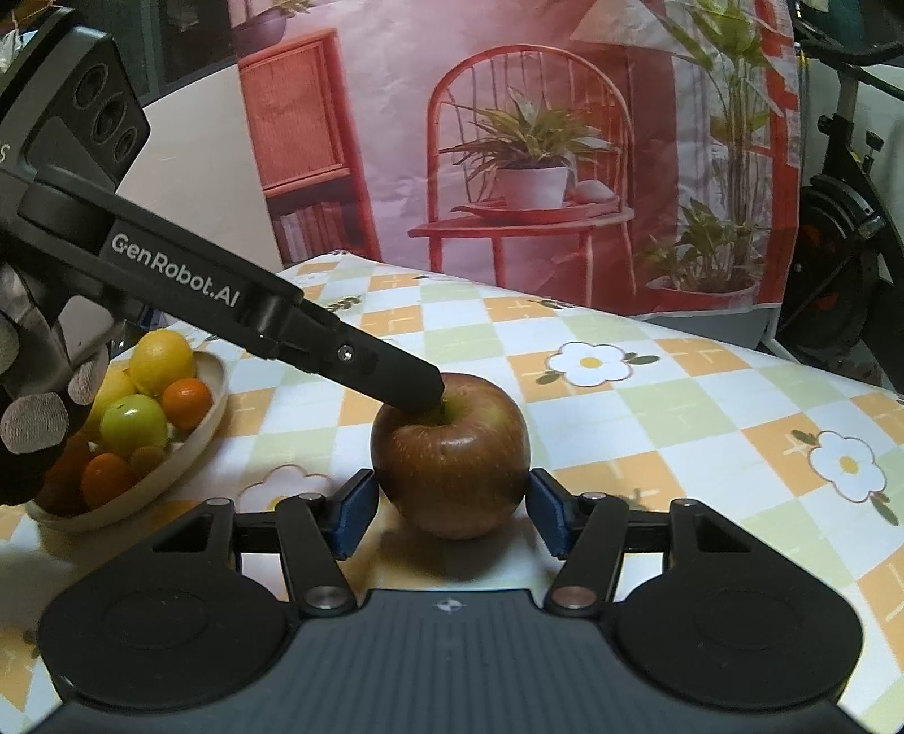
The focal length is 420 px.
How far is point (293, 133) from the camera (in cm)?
65.0
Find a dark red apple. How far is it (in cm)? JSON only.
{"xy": [453, 467], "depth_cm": 12.2}
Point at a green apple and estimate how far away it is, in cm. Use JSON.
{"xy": [133, 424], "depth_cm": 19.6}
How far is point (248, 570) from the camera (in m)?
0.152
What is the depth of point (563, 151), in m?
0.699
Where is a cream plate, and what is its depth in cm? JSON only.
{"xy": [212, 370], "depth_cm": 27.7}
